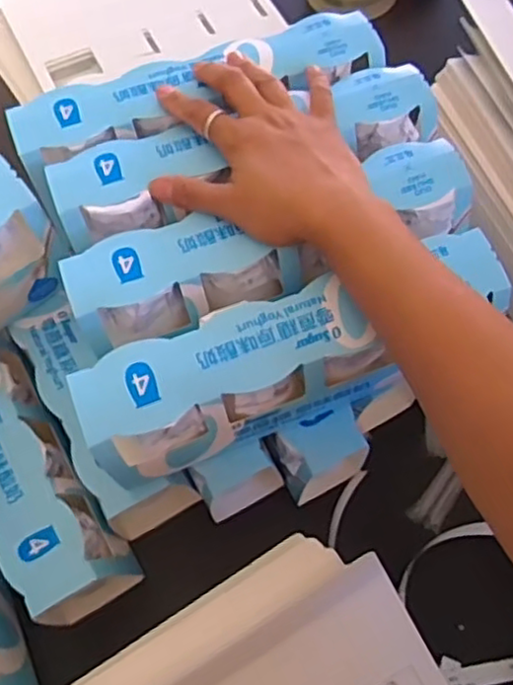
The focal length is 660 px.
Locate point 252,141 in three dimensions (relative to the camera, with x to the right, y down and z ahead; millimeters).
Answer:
(-2, -124, 409)

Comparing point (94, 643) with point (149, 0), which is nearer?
point (94, 643)

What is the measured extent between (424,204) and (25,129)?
0.272 metres

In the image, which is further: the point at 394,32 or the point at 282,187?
the point at 394,32

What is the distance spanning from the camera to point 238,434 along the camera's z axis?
43.1 centimetres

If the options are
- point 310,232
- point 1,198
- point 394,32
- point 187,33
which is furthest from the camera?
point 394,32

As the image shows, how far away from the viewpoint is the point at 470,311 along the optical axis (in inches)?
13.03

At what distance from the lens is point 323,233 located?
377mm

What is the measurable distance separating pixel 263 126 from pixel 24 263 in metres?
0.189

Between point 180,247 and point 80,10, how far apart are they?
447 mm

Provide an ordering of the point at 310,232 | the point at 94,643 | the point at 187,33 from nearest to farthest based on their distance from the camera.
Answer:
the point at 310,232 < the point at 94,643 < the point at 187,33

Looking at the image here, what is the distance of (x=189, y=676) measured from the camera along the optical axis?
400mm

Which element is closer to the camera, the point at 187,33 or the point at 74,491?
the point at 74,491

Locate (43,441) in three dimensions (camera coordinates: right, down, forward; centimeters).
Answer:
(-14.8, 7.0, 48.1)

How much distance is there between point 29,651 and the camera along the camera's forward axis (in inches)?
19.83

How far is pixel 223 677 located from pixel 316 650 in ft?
0.187

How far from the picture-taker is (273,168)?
1.304 ft

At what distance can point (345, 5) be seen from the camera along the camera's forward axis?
2.427 feet

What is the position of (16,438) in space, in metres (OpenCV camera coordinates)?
(-0.165, 0.066, 0.474)

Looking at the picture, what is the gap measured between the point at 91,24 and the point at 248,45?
1.028 feet

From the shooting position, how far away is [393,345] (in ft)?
1.178

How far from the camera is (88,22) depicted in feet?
2.361

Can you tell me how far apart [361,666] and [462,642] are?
0.152m
